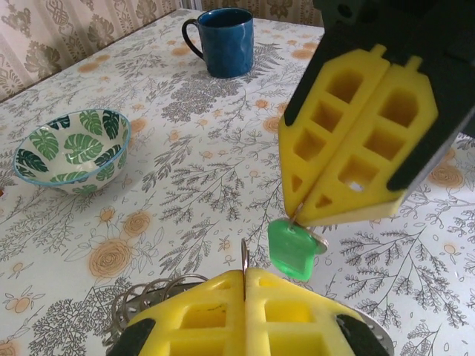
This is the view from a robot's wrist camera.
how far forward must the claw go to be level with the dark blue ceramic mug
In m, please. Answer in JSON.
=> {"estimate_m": 0.427}
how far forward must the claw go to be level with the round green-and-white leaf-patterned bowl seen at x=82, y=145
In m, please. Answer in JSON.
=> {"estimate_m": 0.272}
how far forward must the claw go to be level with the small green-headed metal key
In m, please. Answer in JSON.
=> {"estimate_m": 0.021}
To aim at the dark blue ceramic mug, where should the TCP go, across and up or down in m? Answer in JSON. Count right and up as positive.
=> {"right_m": -0.020, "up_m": 0.046}
